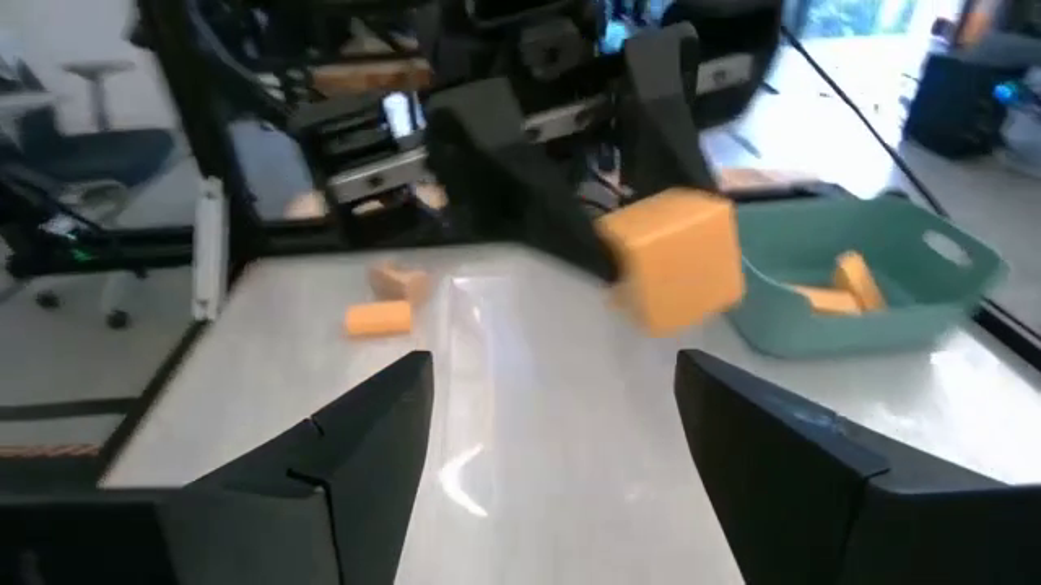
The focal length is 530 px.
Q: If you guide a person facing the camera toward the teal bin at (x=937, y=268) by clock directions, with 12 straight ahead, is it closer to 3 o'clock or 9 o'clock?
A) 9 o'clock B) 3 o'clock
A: A
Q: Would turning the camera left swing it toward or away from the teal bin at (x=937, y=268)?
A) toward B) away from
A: B
